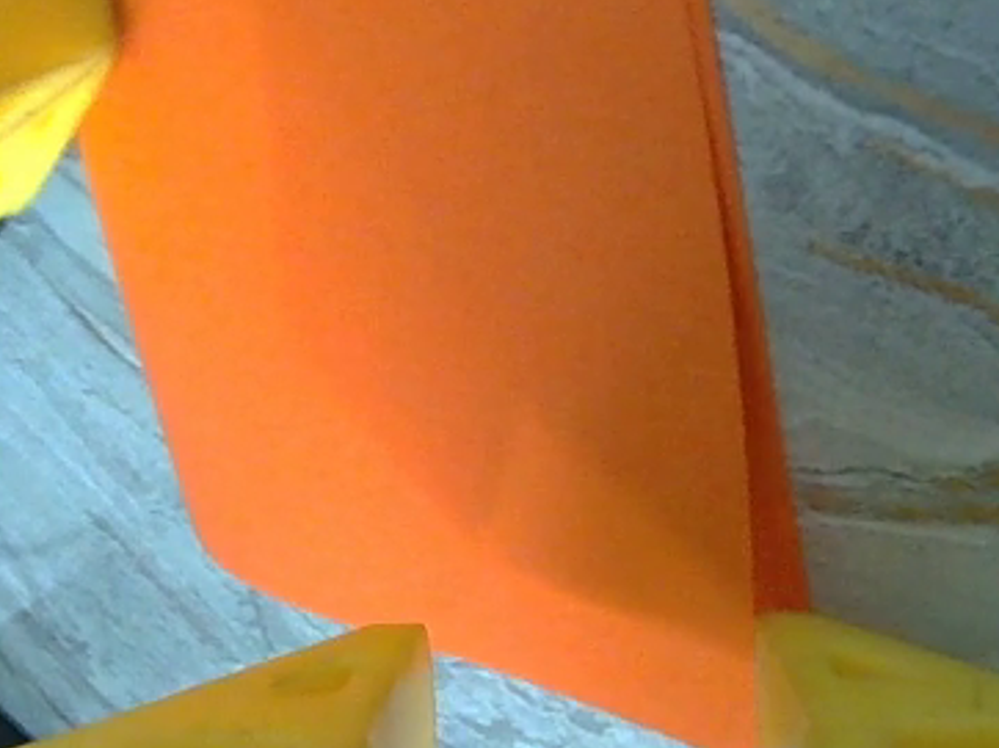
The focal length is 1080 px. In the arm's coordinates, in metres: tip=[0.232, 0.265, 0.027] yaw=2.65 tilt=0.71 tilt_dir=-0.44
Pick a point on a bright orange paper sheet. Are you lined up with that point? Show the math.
Bright orange paper sheet: pixel (415, 164)
Spot straight below the gripper: (674, 591)
Offset right in the image: about -0.030 m
Offset up in the image: about 0.037 m
Image right, in the arm's axes = (cos(yaw), sin(yaw)) = (cos(2.65), sin(2.65)) = (-0.882, 0.472)
Image up, in the arm's axes = (-sin(yaw), cos(yaw)) = (-0.472, -0.882)
Move = offset right * image right + offset up * image up = -0.030 * (-0.882, 0.472) + 0.037 * (-0.472, -0.882) = (0.009, -0.047) m
Goal = tip + move = (0.232, 0.265) + (0.009, -0.047) = (0.241, 0.218) m
Length of the move = sqrt(0.009^2 + (-0.047)^2) = 0.048 m
Lined up (within 0.02 m)? 0.048 >= 0.02, so no
